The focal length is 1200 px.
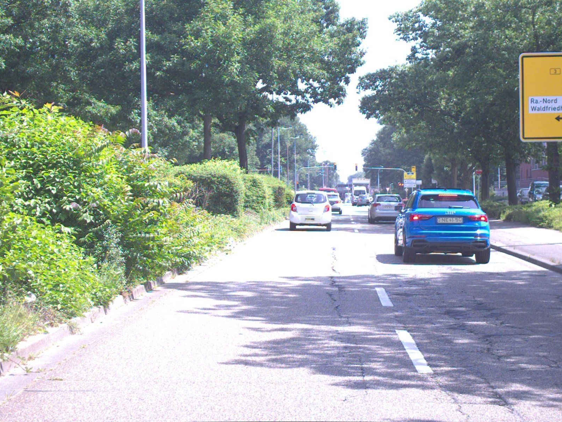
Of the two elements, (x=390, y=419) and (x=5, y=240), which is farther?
(x=5, y=240)

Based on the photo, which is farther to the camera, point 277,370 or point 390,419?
point 277,370

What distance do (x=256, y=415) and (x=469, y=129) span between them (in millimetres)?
52860

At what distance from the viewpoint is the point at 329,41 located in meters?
53.4

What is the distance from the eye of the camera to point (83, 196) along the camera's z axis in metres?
15.7

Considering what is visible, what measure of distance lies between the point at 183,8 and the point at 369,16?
17.8 meters

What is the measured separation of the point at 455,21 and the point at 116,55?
58.0ft

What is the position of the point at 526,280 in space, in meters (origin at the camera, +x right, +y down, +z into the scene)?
(4.26, 1.19, 20.94)

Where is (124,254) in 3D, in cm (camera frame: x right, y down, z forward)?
(-205, 57, 1580)

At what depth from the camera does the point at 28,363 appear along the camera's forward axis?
31.7ft

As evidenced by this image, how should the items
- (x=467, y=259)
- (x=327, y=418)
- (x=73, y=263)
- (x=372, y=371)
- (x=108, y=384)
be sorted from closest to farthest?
(x=327, y=418) → (x=108, y=384) → (x=372, y=371) → (x=73, y=263) → (x=467, y=259)

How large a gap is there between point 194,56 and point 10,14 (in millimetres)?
7322

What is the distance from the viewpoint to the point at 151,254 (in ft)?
53.4

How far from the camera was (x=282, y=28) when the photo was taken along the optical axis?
45.5m

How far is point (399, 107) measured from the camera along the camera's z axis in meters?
62.9

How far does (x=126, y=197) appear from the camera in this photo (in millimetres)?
16119

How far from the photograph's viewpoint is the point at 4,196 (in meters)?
10.9

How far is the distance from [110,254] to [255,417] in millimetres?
7844

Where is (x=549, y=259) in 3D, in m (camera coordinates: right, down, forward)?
(5.62, 1.02, 25.21)

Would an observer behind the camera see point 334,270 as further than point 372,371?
Yes

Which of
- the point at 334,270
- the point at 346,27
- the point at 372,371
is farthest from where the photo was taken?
the point at 346,27

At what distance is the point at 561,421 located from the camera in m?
8.24

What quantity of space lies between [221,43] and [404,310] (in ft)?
99.3
